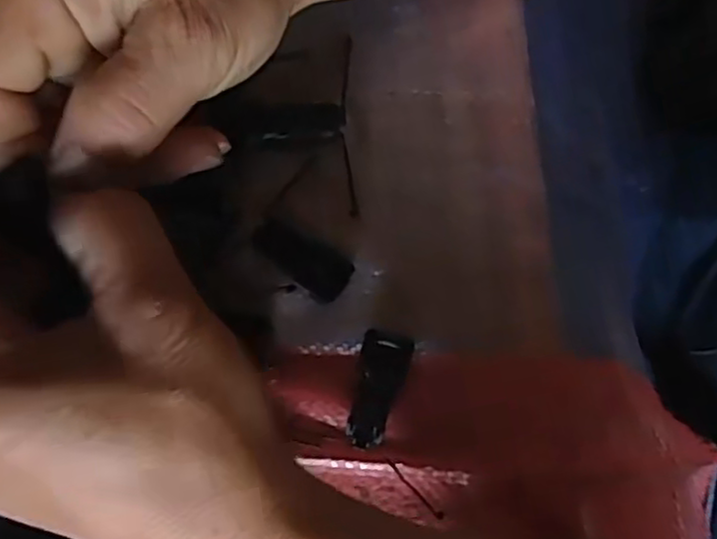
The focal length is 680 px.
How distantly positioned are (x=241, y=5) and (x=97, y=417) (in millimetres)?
122

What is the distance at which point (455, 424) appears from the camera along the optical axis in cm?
28.6

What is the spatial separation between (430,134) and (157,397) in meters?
0.197

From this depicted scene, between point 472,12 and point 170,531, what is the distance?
0.863ft

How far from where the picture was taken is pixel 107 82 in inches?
7.23

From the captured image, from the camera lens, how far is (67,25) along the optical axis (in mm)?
186

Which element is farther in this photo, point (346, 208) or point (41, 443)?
point (346, 208)

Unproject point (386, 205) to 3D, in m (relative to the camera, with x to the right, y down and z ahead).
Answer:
(0.013, -0.029, 0.310)

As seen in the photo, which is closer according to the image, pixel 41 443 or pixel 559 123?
pixel 41 443

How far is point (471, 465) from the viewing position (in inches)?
11.05

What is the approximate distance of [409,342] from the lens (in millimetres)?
291

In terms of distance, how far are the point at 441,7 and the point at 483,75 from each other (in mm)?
38

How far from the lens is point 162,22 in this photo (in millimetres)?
187

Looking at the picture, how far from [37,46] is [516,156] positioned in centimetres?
20.5

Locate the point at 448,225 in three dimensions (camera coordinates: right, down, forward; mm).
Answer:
(41, -20, 308)

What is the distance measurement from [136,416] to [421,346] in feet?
0.505

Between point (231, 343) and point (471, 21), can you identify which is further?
point (471, 21)

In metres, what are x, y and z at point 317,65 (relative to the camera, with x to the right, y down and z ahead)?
(-0.019, -0.095, 0.317)

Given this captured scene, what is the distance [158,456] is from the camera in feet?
0.529

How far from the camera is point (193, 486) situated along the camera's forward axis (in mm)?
164

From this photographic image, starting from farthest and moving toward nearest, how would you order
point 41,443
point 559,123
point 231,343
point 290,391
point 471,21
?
point 559,123, point 471,21, point 290,391, point 231,343, point 41,443

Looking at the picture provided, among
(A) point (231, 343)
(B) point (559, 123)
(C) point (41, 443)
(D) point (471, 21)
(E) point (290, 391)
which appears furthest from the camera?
(B) point (559, 123)

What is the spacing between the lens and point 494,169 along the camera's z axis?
0.313 metres
